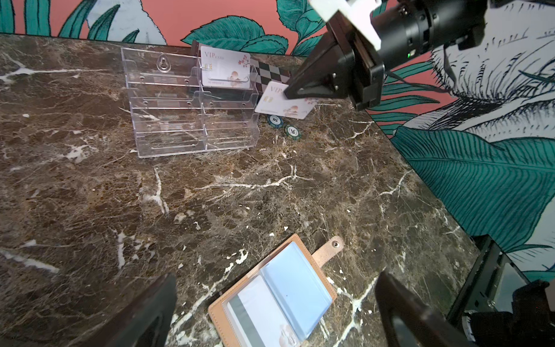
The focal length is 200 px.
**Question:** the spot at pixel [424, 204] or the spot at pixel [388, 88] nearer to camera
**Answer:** the spot at pixel [424, 204]

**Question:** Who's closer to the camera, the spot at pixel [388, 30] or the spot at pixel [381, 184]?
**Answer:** the spot at pixel [388, 30]

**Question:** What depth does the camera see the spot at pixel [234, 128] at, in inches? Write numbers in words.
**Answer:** fifteen inches

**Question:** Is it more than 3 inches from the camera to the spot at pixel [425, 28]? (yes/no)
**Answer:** yes

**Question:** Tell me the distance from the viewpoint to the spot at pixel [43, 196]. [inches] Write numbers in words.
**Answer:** nine inches

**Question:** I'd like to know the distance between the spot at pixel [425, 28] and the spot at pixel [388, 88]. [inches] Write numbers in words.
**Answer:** twenty-one inches

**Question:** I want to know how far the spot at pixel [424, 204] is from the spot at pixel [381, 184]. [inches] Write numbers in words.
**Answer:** five inches

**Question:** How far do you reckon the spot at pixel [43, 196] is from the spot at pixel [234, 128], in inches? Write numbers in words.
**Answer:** ten inches

